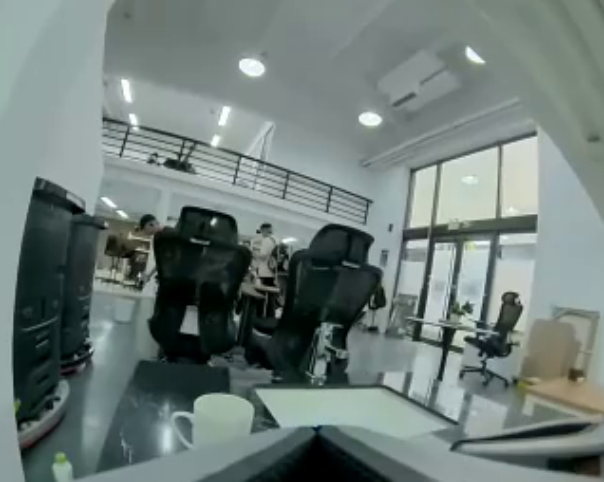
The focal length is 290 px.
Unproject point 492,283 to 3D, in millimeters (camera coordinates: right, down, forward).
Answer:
(3613, 711, 4750)

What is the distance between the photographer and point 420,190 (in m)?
6.953

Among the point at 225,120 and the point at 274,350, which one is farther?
the point at 225,120

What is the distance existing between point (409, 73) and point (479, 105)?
149.6cm

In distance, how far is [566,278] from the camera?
3286 millimetres

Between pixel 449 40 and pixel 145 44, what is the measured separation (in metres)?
5.697

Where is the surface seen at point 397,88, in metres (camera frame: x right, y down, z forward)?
(1.919, -3.208, 5.547)

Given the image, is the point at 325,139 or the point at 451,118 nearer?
the point at 451,118

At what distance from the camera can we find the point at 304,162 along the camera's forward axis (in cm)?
724.7

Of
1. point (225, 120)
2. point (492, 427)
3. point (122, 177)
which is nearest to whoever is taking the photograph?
point (492, 427)

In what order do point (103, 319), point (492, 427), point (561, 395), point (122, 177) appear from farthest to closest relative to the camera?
1. point (122, 177)
2. point (103, 319)
3. point (561, 395)
4. point (492, 427)

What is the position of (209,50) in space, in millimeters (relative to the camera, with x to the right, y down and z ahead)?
(-1838, -3874, 5286)

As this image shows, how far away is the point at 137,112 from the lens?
6.276 meters

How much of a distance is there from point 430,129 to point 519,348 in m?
4.786

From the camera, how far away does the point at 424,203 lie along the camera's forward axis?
6731 mm

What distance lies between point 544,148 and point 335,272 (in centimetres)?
517.4

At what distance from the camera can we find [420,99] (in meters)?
5.713

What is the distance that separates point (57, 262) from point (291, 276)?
1046 millimetres

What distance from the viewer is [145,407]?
16.16 inches

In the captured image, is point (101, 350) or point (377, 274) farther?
point (101, 350)

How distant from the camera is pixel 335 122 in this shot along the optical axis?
7.000m

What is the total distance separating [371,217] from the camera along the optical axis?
731.0 cm

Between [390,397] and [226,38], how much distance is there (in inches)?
251.67
